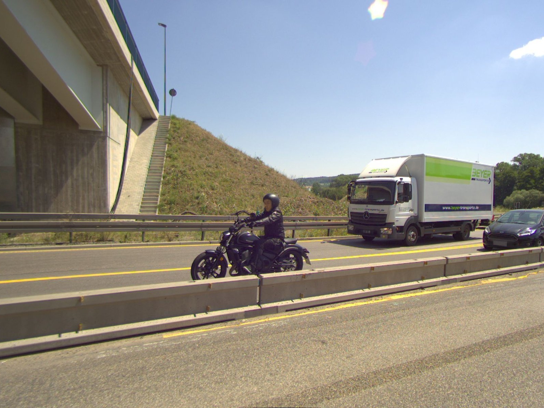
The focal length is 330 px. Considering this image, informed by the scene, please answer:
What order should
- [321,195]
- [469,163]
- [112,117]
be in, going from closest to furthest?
[469,163], [112,117], [321,195]

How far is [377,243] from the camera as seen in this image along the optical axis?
12388 millimetres

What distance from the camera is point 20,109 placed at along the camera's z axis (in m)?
13.3

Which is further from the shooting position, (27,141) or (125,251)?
(27,141)

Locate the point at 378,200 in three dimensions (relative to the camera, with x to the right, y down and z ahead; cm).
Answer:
(410, -14, 1272)

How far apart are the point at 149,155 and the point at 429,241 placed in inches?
655

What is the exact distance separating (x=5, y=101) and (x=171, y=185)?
7906mm

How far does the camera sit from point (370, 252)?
9957mm

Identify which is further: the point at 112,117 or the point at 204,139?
the point at 204,139

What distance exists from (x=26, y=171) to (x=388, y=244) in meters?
14.6

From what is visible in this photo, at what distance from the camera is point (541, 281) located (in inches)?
255

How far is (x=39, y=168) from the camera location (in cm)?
1431

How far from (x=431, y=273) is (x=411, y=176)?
7.26 meters

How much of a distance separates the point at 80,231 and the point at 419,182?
12078mm

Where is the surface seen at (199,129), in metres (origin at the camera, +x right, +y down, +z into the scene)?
(-5.46, -5.46, 25.82)

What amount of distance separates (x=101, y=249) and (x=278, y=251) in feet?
17.9

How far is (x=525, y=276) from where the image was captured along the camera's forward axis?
697 cm

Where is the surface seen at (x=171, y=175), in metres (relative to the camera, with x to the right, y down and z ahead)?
(-5.76, -1.57, 19.58)

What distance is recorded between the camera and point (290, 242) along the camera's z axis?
625cm

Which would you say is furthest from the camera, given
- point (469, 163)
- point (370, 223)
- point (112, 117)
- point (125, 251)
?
point (112, 117)

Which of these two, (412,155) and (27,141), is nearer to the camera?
(412,155)

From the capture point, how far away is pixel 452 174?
1396 centimetres

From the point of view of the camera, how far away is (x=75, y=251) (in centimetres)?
876
